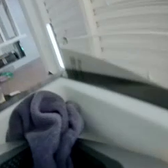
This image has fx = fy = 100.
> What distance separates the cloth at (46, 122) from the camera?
0.079 m.
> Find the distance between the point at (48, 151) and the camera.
0.070 m.
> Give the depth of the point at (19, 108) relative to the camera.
0.082 m.
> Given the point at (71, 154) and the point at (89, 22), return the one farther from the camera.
The point at (89, 22).
